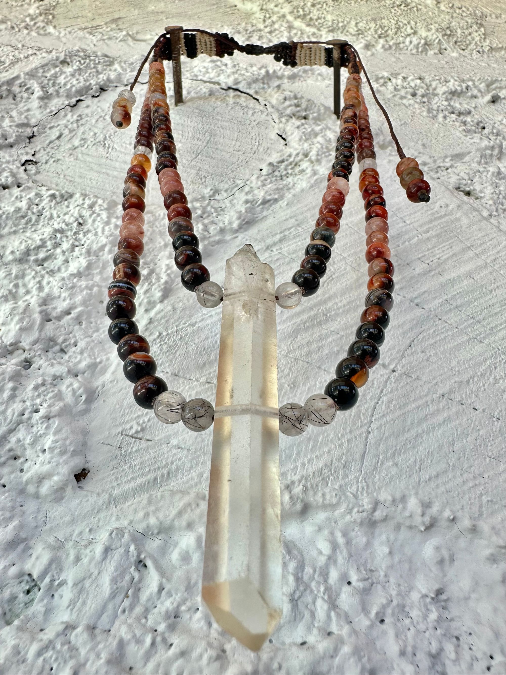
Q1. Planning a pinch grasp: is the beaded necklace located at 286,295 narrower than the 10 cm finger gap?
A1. yes

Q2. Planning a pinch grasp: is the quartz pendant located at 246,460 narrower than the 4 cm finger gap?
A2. yes

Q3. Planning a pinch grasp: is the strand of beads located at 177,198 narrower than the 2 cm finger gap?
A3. yes

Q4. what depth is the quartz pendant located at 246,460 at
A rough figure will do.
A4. around 21 cm

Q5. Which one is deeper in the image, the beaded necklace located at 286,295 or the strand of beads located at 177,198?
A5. the strand of beads

